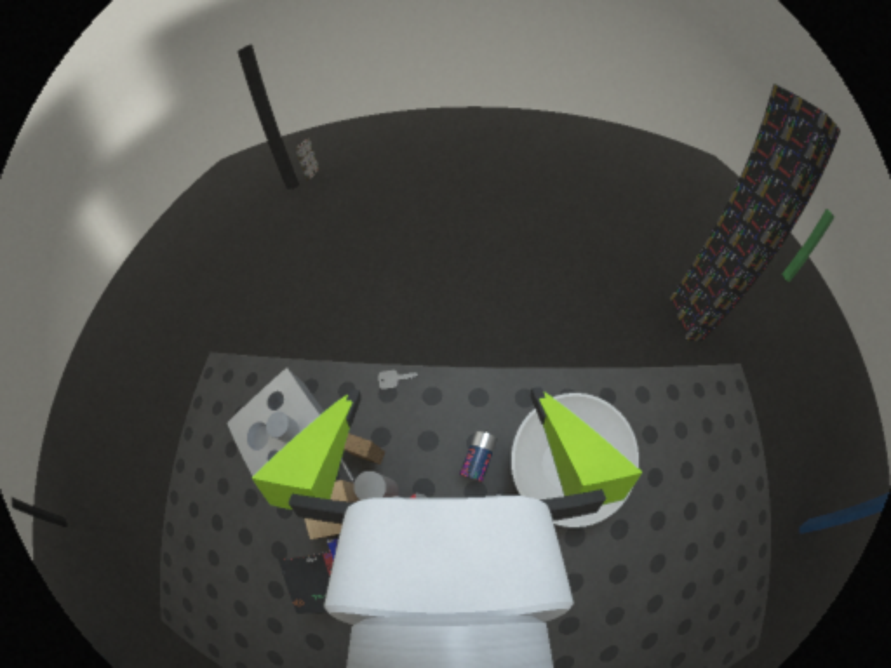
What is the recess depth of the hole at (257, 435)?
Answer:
1.3 cm.
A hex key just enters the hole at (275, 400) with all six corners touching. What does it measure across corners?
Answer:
2.6 cm.
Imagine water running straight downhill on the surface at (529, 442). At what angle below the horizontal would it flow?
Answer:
44 degrees.
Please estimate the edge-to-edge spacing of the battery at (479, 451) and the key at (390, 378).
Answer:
10.3 cm.
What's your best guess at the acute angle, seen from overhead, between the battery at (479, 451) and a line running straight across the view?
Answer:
69 degrees.
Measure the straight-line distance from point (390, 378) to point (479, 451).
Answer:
14.5 cm.
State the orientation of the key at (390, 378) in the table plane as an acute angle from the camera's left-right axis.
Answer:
9 degrees.
